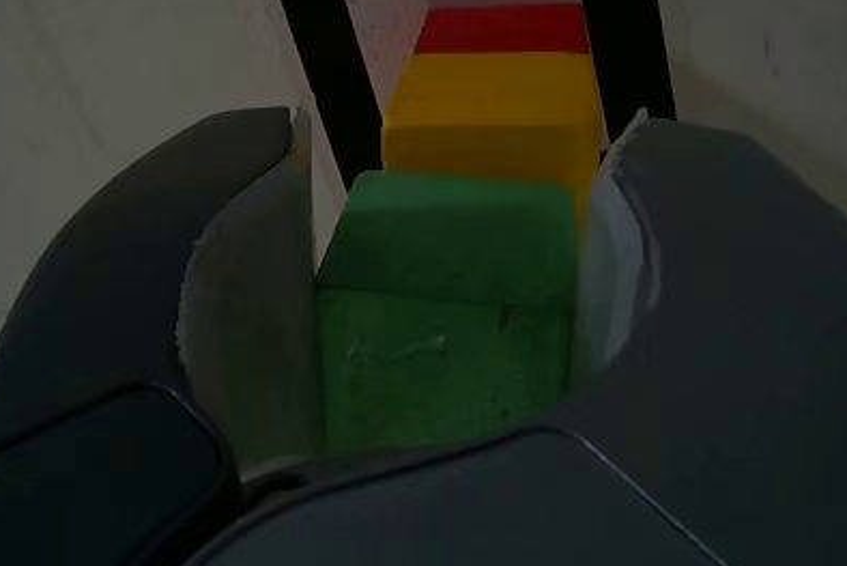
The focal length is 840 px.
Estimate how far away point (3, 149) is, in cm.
28.9
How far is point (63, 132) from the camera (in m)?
0.280
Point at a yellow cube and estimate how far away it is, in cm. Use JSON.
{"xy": [495, 108], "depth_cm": 15.2}
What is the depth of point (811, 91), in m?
0.217
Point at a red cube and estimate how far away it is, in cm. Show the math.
Pixel: (504, 29)
Edge pixels: (422, 27), (583, 27)
Span in pixels = 583 − 422 = 161 px
True span ≈ 4.0 cm
Distance from the camera = focal length × true span / span in pixels = 840 × 4.0 / 161 = 20.9 cm
